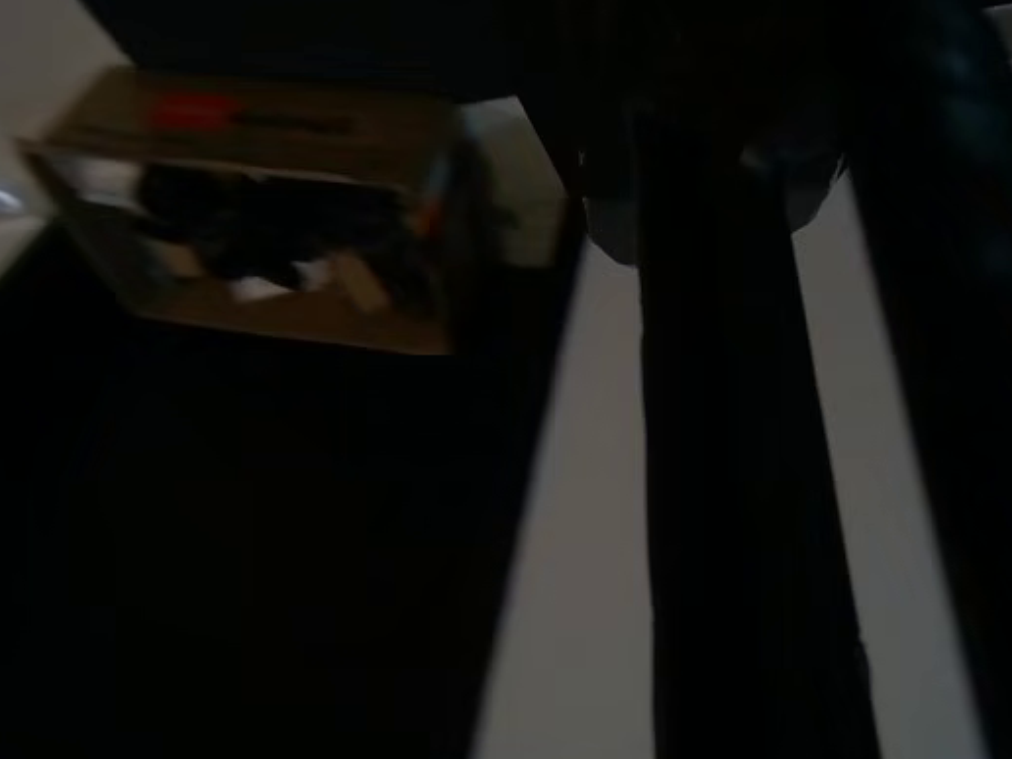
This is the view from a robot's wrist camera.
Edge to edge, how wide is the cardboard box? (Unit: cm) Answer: 29.4 centimetres
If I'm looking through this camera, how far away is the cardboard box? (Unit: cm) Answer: 80.5 centimetres
